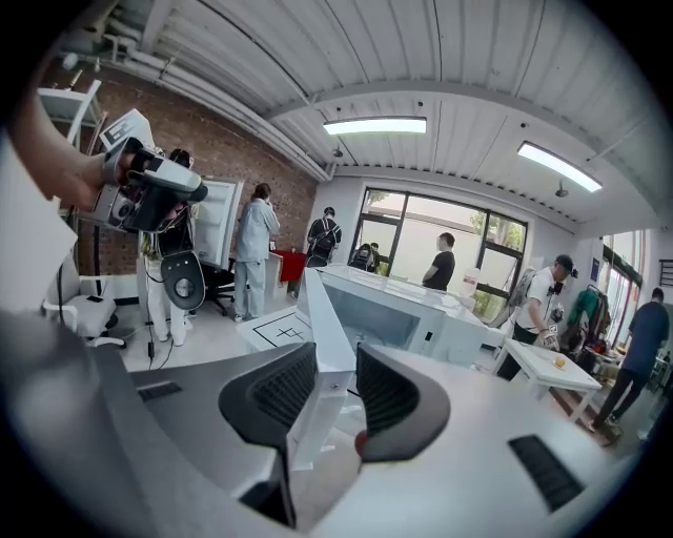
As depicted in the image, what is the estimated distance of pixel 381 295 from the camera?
1.223ft

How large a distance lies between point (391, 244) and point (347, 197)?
4.758 ft

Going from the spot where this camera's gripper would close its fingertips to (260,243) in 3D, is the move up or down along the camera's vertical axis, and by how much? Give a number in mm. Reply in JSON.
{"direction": "up", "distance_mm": 296}

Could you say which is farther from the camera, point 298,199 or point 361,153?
point 298,199

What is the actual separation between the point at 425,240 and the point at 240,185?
128.31 inches

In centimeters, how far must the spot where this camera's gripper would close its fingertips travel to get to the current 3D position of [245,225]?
171.9

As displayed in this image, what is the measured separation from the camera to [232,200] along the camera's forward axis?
3.994 feet

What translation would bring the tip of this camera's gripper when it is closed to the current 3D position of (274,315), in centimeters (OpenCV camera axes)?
(-25.4, 15.3, 52.0)

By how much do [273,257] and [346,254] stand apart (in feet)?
5.171

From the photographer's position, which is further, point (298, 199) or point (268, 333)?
point (298, 199)

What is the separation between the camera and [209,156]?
1507mm

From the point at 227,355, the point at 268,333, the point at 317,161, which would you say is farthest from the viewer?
the point at 317,161

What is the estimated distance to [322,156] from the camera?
3.004m

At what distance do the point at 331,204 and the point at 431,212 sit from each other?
221.7 cm

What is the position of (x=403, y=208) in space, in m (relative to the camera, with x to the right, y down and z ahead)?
(1.407, -1.242, 3.141)

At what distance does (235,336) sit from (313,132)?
3231 millimetres

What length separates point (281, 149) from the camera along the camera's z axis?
91.48 inches

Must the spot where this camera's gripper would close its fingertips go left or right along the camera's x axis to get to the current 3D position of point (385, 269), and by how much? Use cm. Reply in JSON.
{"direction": "right", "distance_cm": 104.6}

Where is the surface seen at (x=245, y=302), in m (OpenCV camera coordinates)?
(-1.093, 0.423, 1.720)

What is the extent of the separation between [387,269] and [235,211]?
2.932 m

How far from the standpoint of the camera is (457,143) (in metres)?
1.539

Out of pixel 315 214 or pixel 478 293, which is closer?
pixel 478 293

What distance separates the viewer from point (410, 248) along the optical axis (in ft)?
10.360

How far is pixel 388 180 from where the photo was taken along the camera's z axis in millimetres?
2996

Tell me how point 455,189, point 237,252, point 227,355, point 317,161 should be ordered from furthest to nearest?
1. point 317,161
2. point 455,189
3. point 237,252
4. point 227,355

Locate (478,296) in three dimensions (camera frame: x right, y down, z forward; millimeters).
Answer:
(2899, 619, 2593)

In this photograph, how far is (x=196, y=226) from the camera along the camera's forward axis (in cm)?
118.6
